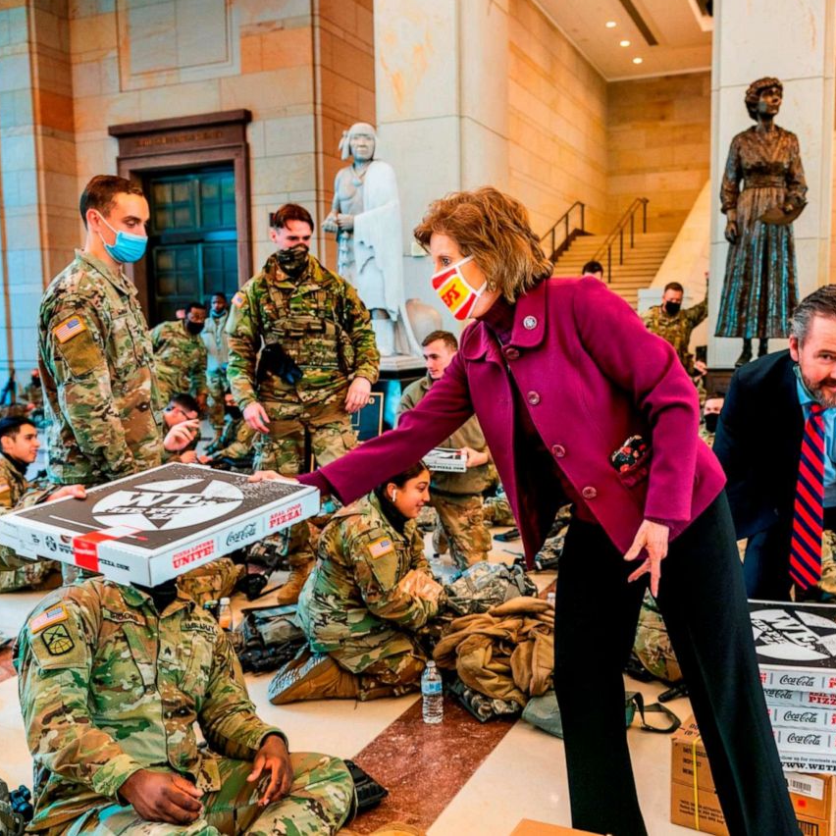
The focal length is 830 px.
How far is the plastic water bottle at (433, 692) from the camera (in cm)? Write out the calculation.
Edges: (430, 660), (433, 724)
Real size: about 22.8 cm
Apparent size = sqrt((433 - 430)^2 + (724 - 660)^2) = 64 px
Depth = focal length * real size / apparent size = 830 * 22.8 / 64 = 295.7 cm
